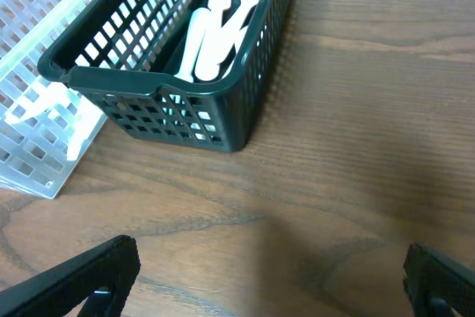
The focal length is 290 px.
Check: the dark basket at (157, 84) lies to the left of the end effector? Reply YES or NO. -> YES
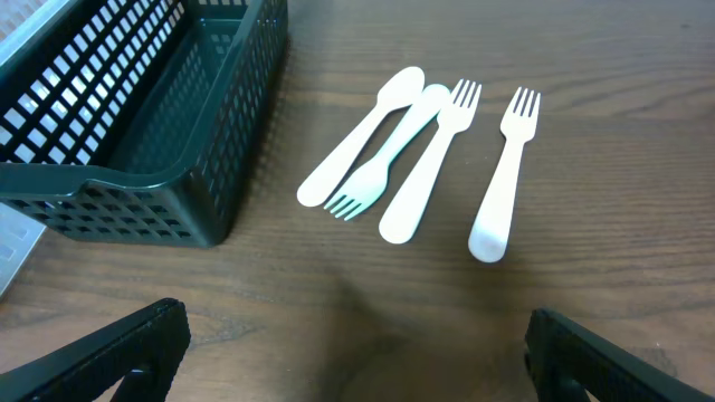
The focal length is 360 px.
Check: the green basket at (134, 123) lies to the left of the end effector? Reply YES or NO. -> YES
